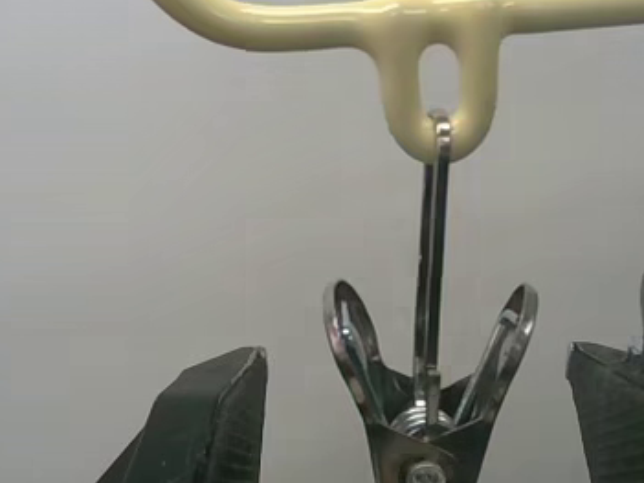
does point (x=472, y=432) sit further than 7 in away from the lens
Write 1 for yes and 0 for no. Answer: 0
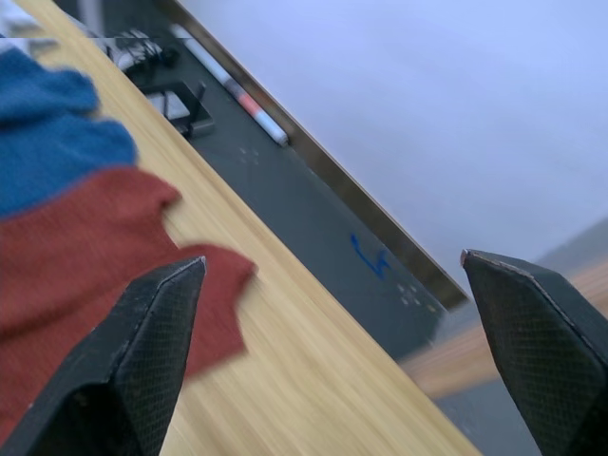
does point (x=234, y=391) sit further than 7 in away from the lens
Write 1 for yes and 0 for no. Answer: 1
